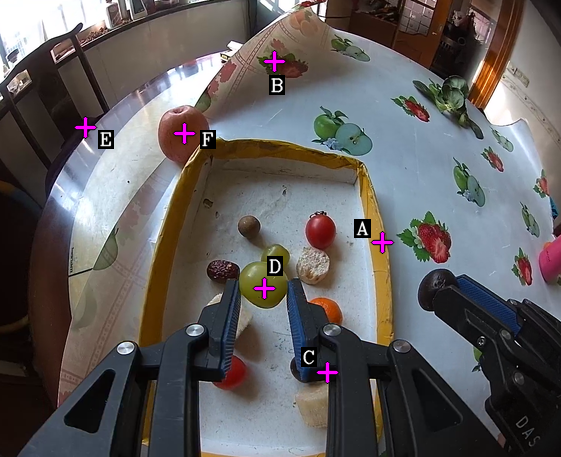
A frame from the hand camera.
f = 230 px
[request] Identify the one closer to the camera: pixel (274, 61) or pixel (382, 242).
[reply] pixel (382, 242)
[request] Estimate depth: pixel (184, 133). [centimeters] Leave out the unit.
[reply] 24.3
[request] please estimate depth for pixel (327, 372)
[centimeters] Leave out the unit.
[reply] 7.0
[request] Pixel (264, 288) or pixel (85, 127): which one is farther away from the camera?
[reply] pixel (85, 127)
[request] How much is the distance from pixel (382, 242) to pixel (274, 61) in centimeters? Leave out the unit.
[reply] 36.3
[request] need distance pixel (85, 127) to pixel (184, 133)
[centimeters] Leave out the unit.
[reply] 79.4
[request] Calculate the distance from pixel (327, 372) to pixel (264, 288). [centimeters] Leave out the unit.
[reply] 5.4
